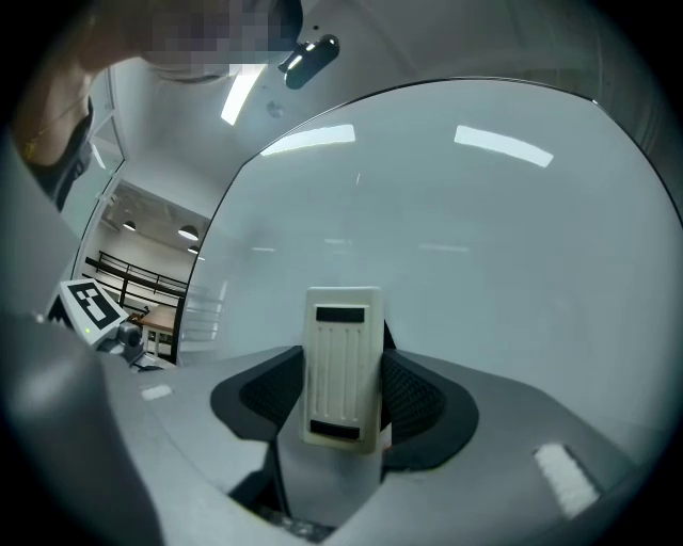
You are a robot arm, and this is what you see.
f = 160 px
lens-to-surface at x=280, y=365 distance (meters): 0.072
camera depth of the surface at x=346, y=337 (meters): 0.095
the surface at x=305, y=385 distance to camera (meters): 0.094
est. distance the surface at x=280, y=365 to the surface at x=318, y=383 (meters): 0.039
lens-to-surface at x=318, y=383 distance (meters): 0.094
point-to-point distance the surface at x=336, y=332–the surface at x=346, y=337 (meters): 0.007
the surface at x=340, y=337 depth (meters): 0.095
